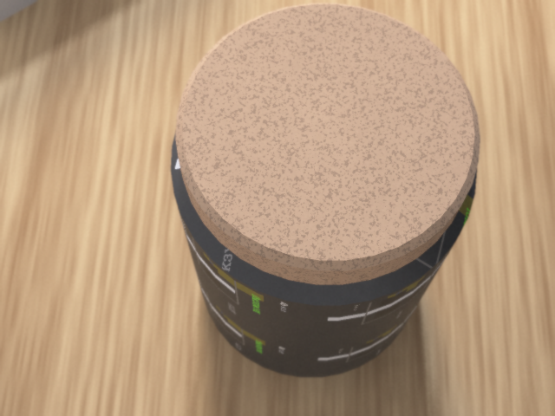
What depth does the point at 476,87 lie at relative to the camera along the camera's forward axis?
1.158 ft

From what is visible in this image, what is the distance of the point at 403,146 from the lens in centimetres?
20.2

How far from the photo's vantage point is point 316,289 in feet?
0.670

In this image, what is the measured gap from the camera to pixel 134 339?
30.7 cm

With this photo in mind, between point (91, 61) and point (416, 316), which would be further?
point (91, 61)

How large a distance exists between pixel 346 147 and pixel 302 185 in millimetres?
16

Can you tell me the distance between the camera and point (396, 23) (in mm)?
217

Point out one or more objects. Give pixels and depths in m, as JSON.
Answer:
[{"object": "jar", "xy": [322, 182], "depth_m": 0.198}]

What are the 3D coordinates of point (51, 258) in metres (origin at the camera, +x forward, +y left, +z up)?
(0.320, 0.092, -0.021)

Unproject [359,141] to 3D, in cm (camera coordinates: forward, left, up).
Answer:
(20.3, -2.1, 1.7)

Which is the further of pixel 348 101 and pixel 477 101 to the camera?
pixel 477 101

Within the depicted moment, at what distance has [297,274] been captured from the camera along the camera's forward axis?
196 millimetres

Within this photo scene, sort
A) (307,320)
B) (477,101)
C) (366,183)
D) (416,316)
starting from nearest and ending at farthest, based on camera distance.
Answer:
(366,183)
(307,320)
(416,316)
(477,101)

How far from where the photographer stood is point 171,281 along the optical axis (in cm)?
31.6

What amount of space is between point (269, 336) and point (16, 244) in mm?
130

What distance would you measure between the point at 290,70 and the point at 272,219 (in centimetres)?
4.4

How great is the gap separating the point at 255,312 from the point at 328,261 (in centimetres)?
4.7

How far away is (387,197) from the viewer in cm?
19.6
